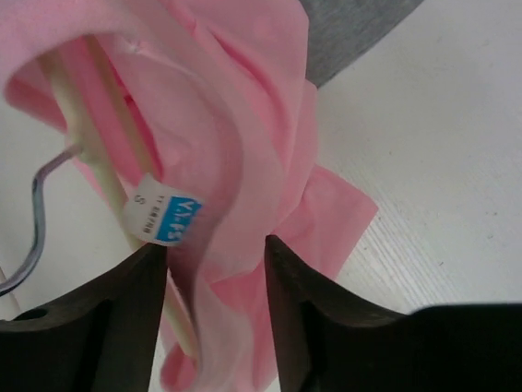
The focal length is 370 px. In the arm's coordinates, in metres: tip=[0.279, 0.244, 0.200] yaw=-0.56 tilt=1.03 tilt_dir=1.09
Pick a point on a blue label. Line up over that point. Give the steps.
Blue label: pixel (183, 208)
Where the gripper would land: (215, 244)
Error right in the picture ≈ -0.010 m
Error up in the picture ≈ 0.014 m
Picture right, in the arm's axes = (cos(yaw), sin(yaw)) = (cos(-0.56), sin(-0.56)) = (0.847, -0.531)
Picture up, in the arm's axes = (-sin(yaw), cos(yaw)) = (0.531, 0.847)
Move = error right × picture right + error up × picture up = -0.010 × (0.847, -0.531) + 0.014 × (0.531, 0.847) = (-0.001, 0.017) m
Goal = tip + move = (0.279, 0.244) + (-0.001, 0.017) = (0.278, 0.261) m
Distance to move = √((-0.001)² + 0.017²) = 0.017 m
Lined up already (within 0.02 m)? 0.017 < 0.02, so yes
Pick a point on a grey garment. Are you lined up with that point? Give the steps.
Grey garment: pixel (352, 9)
Where the gripper would land: (215, 244)
Error right in the picture ≈ 0.098 m
Error up in the picture ≈ 0.213 m
Picture right, in the arm's axes = (cos(yaw), sin(yaw)) = (cos(-0.56), sin(-0.56)) = (0.847, -0.531)
Picture up, in the arm's axes = (-sin(yaw), cos(yaw)) = (0.531, 0.847)
Move = error right × picture right + error up × picture up = 0.098 × (0.847, -0.531) + 0.213 × (0.531, 0.847) = (0.196, 0.128) m
Goal = tip + move = (0.279, 0.244) + (0.196, 0.128) = (0.475, 0.372) m
Distance to move = √(0.196² + 0.128²) = 0.234 m
Lined up (within 0.02 m)? 0.234 ≥ 0.02, so no
